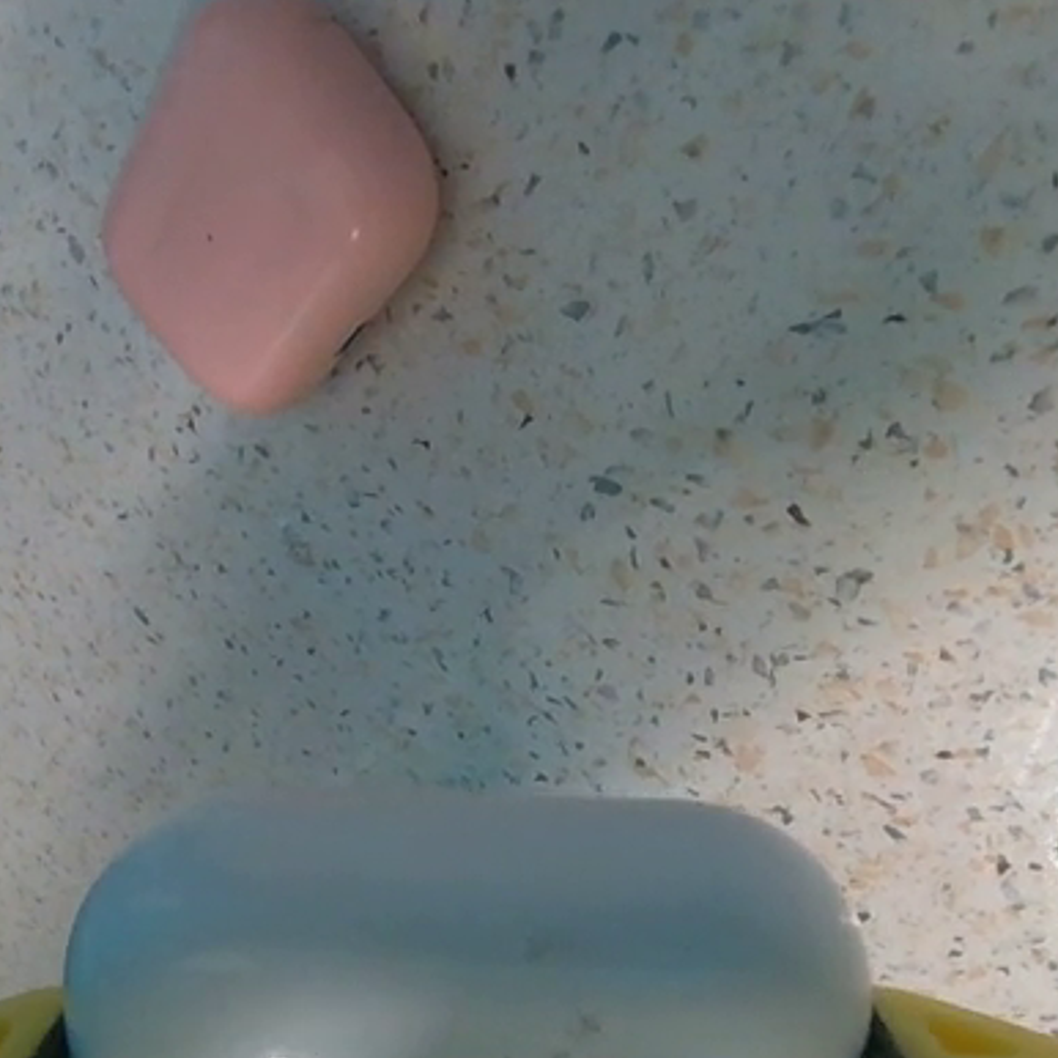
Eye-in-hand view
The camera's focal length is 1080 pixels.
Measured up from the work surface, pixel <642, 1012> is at 0.089 m.
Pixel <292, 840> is 0.094 m above the work surface.
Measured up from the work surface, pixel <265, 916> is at 0.100 m.
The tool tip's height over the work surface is 0.088 m.
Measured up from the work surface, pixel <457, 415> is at 0.000 m.
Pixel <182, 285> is 0.021 m above the work surface.
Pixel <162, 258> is 0.021 m above the work surface.
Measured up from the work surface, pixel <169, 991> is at 0.107 m.
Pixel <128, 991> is 0.108 m above the work surface.
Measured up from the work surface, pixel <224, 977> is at 0.104 m.
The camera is 0.135 m above the work surface.
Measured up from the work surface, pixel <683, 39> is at 0.000 m.
